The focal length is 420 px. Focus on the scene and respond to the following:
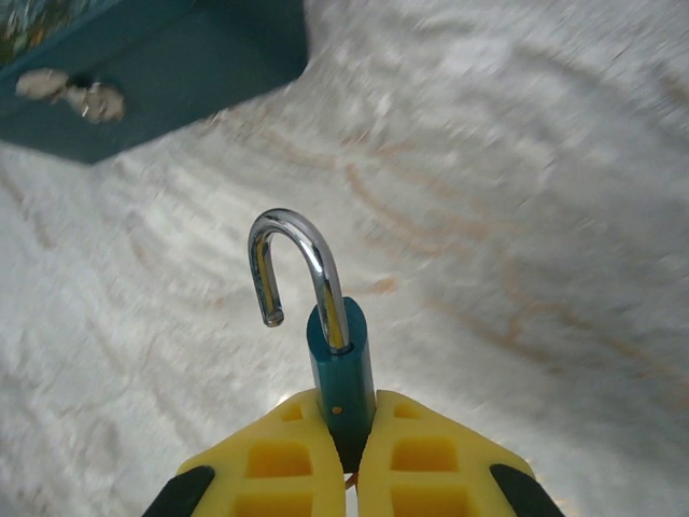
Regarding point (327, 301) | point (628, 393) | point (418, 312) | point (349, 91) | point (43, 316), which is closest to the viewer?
point (327, 301)

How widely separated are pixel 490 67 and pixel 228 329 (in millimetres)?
152

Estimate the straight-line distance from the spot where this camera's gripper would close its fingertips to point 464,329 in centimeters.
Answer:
6.5

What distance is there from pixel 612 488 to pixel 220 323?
0.159m

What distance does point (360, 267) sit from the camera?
164 millimetres

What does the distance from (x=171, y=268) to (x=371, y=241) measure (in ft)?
0.366

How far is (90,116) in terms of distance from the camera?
0.620 ft

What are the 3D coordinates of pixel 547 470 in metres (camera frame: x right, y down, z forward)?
(0.062, 0.065, 0.128)

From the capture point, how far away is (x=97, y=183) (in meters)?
0.249

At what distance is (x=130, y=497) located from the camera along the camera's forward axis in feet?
0.695

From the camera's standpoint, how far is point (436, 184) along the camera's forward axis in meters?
0.153

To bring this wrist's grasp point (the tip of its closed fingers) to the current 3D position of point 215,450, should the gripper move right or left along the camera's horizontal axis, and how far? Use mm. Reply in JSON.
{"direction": "left", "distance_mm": 23}

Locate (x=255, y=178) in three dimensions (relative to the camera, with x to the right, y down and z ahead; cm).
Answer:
(-4.2, -3.6, 19.2)

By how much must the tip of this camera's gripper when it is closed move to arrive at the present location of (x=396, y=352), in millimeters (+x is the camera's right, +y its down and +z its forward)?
(17, -1, 61)

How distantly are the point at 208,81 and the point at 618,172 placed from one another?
15.7 cm

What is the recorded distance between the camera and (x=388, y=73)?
0.541 ft

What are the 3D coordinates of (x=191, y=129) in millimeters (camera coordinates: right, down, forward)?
(-80, -66, 214)

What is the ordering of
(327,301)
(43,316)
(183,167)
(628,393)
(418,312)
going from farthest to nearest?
(43,316) → (183,167) → (418,312) → (628,393) → (327,301)

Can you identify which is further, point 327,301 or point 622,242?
point 622,242

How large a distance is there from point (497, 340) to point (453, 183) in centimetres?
5.6

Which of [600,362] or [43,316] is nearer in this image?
[600,362]

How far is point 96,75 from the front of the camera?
162mm

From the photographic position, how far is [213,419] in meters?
0.192

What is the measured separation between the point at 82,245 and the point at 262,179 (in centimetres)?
13.8

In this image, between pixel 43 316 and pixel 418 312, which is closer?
pixel 418 312

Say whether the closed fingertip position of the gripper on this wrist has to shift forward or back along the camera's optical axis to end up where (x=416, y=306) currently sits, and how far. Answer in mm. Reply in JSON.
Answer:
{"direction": "forward", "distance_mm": 59}

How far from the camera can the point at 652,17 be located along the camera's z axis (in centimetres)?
12.5
